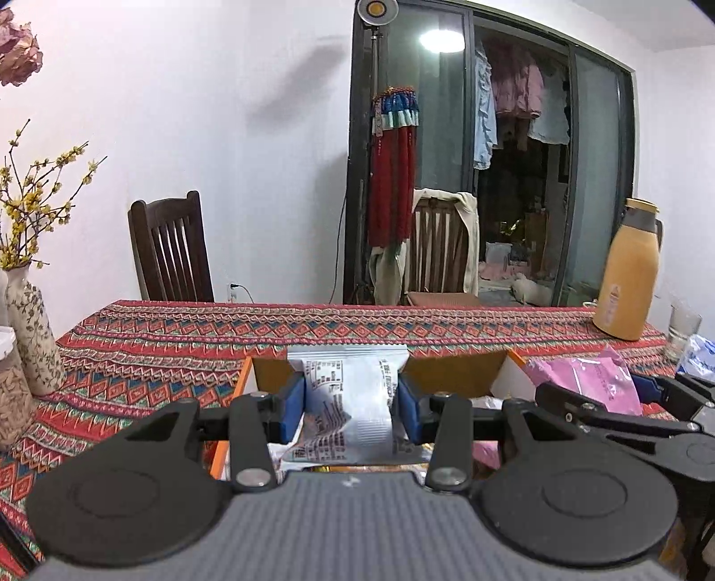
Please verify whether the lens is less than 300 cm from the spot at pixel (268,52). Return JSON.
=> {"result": true}
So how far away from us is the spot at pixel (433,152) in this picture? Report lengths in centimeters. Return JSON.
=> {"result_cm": 194.7}
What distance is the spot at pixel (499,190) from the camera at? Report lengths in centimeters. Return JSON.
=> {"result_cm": 342.8}
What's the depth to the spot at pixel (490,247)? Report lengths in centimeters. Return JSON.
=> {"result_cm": 362.4}
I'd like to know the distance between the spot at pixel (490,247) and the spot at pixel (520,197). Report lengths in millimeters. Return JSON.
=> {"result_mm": 744}
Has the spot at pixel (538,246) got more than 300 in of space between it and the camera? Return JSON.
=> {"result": false}
